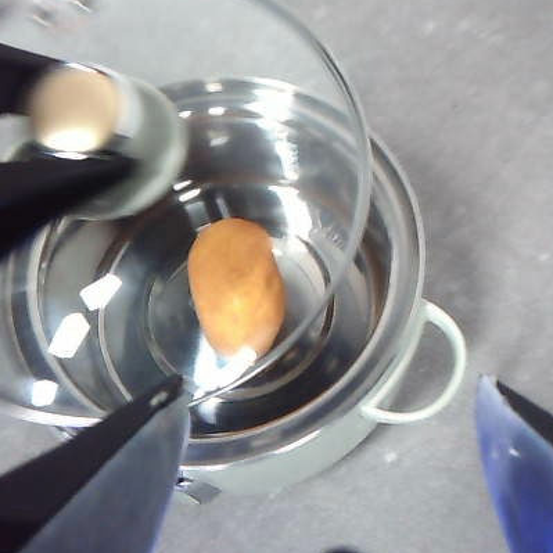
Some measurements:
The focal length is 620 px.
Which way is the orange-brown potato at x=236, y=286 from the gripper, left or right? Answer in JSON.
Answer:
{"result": "left"}
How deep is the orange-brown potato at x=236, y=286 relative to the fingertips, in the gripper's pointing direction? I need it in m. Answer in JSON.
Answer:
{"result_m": 0.222}
